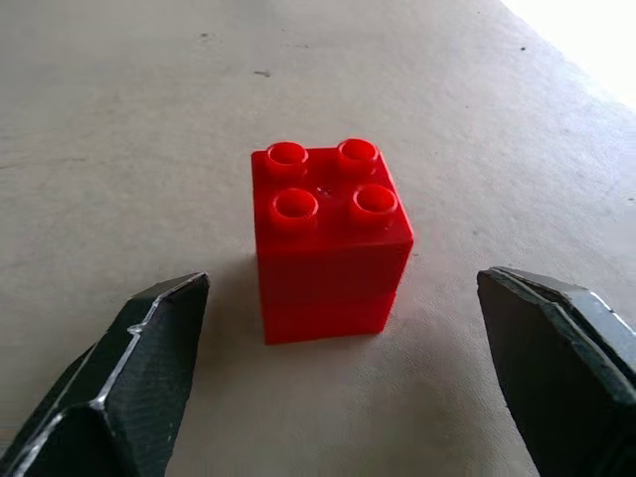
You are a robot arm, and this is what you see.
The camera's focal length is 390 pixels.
width (the red cube): 0.032m
the red cube max extent: 0.048m
